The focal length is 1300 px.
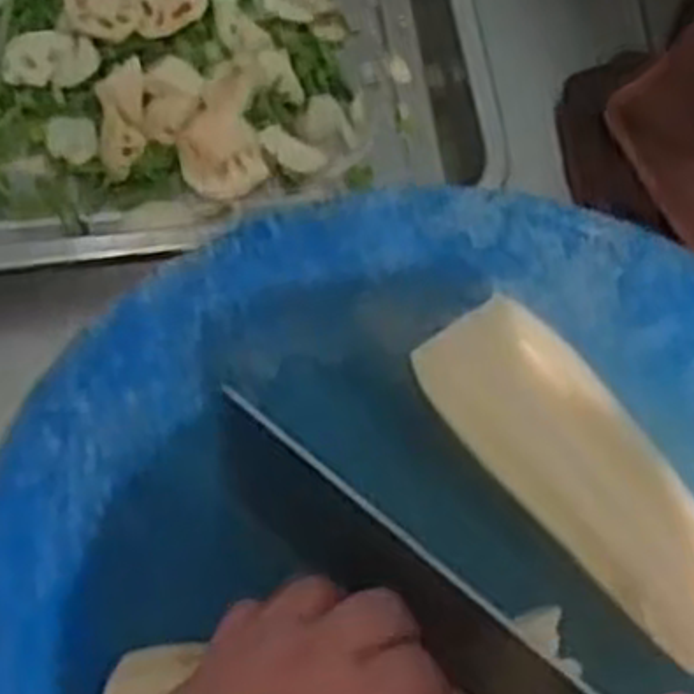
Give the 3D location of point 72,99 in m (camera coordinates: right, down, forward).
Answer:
(-0.153, -0.138, 0.717)

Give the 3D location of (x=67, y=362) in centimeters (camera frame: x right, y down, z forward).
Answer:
(-12.5, 0.7, 57.6)

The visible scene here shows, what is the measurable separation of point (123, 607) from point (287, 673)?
0.398 ft

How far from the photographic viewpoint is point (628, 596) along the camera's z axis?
1.738ft

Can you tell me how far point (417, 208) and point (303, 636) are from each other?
23.6 cm

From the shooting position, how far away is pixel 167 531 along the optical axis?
1.832 feet

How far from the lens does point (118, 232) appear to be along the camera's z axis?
68.3 centimetres

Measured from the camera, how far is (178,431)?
572 mm

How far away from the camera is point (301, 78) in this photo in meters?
0.728

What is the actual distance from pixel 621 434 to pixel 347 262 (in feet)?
0.495

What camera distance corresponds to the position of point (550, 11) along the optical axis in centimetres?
85.9

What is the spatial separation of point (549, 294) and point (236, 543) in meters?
0.187

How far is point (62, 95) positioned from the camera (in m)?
0.718

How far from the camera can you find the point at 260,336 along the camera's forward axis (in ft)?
1.945

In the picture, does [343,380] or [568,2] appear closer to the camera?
[343,380]

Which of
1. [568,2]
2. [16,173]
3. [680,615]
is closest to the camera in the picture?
[680,615]

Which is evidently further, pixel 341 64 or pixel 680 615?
pixel 341 64

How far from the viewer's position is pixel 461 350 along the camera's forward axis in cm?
55.5

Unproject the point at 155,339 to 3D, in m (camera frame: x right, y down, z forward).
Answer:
(-0.087, -0.003, 0.586)

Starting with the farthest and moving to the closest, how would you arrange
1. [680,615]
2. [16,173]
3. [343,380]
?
[16,173]
[343,380]
[680,615]

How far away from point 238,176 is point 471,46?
151 millimetres

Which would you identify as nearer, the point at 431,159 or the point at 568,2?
the point at 431,159

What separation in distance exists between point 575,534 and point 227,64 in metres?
0.332
